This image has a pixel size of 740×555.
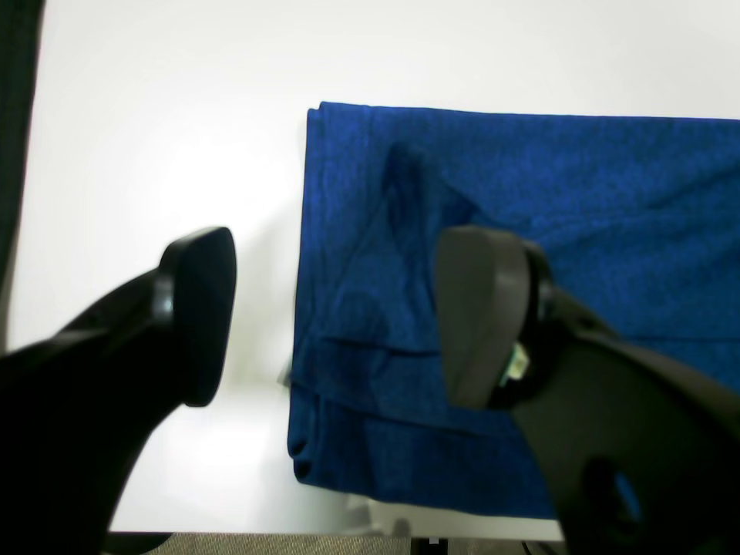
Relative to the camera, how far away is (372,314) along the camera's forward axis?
0.16m

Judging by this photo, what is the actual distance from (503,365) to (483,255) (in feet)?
0.07

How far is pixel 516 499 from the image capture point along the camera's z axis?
0.17m

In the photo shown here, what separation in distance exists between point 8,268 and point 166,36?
118 millimetres

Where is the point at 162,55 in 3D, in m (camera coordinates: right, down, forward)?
(-0.090, -0.096, 0.177)

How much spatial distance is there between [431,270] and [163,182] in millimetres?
117

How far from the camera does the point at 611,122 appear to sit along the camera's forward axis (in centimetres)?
18.9

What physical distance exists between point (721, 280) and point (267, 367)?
0.20 m

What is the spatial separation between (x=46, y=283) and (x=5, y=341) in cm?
2.8

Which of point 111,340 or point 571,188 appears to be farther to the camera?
point 571,188

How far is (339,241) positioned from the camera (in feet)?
0.56

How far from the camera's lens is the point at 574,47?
19.6 centimetres

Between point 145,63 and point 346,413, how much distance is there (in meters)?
0.17

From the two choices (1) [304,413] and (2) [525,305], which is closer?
(2) [525,305]

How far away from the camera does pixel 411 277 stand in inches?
6.57

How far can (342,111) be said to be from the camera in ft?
0.56

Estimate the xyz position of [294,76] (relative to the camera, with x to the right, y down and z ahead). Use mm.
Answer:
(-33, -87, 182)

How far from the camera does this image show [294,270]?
0.573 ft

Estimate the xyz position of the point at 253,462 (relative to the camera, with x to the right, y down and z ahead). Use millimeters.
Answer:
(-47, 75, 166)

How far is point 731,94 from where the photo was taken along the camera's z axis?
0.664 feet

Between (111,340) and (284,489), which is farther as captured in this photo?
(284,489)
